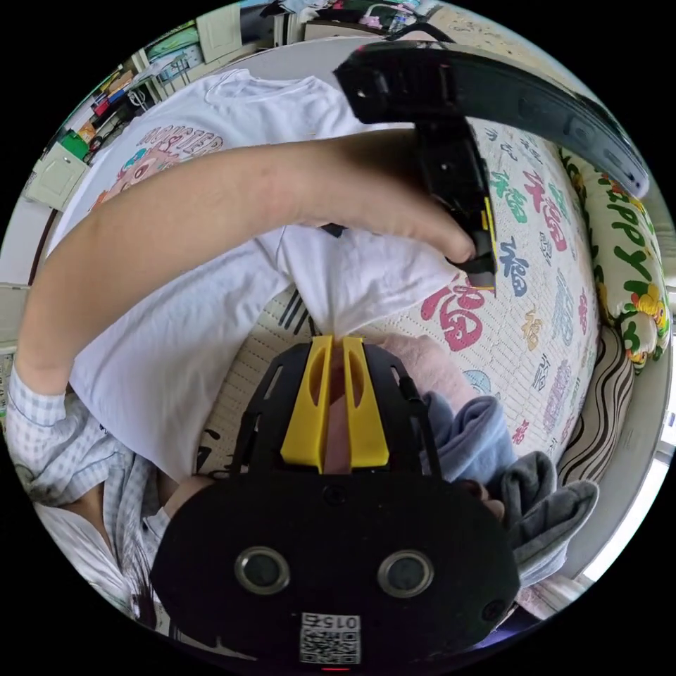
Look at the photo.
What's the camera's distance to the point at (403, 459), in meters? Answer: Somewhere near 0.057 m.
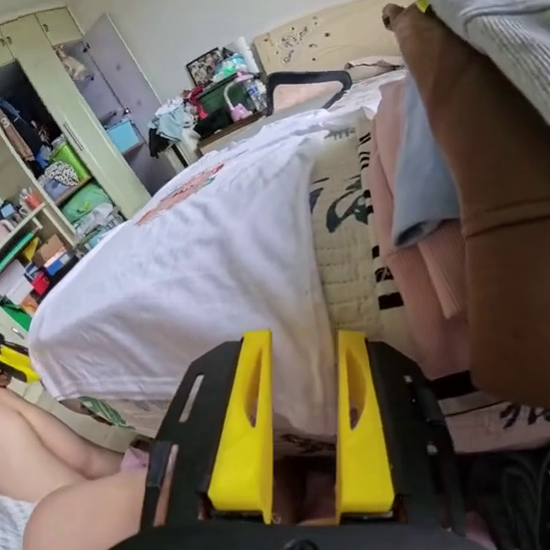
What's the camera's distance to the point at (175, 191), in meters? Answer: Somewhere near 0.630 m.
